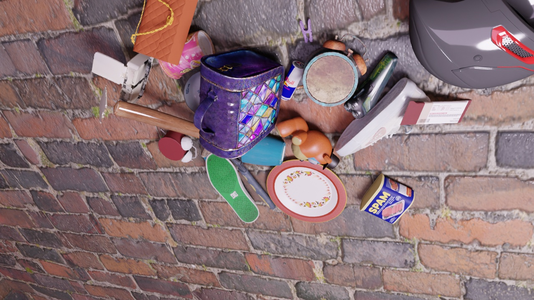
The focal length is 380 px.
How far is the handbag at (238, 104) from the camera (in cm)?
84.8
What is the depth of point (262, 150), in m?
0.98
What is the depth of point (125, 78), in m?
0.90
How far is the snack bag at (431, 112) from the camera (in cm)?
78.4
